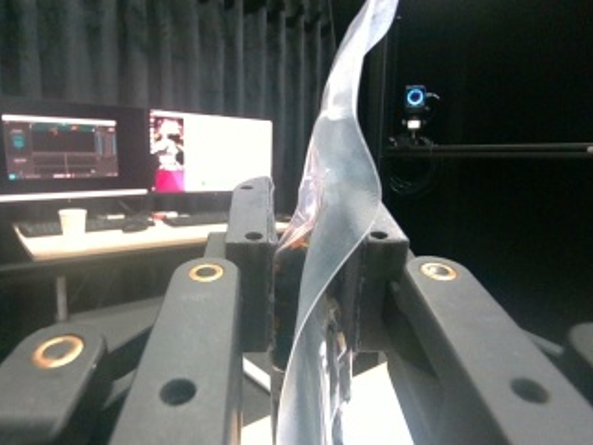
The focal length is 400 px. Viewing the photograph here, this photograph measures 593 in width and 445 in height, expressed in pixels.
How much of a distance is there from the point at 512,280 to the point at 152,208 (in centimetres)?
137.5

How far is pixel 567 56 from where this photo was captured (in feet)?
3.697

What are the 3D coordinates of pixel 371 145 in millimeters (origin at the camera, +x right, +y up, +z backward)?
(290, 301, -1592)

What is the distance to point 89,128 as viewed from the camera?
1476 mm

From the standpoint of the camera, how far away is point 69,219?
1164 mm

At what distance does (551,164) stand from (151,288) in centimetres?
186.3

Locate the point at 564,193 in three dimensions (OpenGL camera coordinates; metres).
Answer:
(0.746, 0.081, -1.163)

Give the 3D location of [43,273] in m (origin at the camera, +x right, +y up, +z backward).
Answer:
(-0.586, -0.118, -0.892)

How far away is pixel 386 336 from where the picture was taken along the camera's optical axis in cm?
8.8

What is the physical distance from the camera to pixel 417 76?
151.0 centimetres

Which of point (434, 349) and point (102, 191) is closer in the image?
point (434, 349)

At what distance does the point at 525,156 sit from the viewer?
1.202 m

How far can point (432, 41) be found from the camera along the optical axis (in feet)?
4.747

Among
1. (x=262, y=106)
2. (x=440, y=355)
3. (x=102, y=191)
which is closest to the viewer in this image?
(x=440, y=355)

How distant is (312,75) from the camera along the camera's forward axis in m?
2.732

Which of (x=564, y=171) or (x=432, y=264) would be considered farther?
(x=564, y=171)

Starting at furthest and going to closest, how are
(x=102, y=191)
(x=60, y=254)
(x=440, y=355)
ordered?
1. (x=102, y=191)
2. (x=60, y=254)
3. (x=440, y=355)

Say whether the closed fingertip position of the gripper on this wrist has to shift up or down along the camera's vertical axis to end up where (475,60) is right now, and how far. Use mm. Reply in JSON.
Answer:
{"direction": "up", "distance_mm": 522}

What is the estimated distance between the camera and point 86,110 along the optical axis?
1.460 m

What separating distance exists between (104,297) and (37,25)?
130.1cm

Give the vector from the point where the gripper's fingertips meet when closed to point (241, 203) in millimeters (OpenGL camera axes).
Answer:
(-12, 0, 7)

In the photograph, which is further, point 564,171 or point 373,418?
point 564,171

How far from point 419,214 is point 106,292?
1.543 m

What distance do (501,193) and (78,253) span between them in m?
1.277

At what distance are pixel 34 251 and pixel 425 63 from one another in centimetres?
141.6

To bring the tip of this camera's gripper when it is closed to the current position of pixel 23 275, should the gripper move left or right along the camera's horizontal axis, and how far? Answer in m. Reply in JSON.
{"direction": "left", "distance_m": 0.615}

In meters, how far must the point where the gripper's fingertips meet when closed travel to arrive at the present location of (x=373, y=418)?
0.513
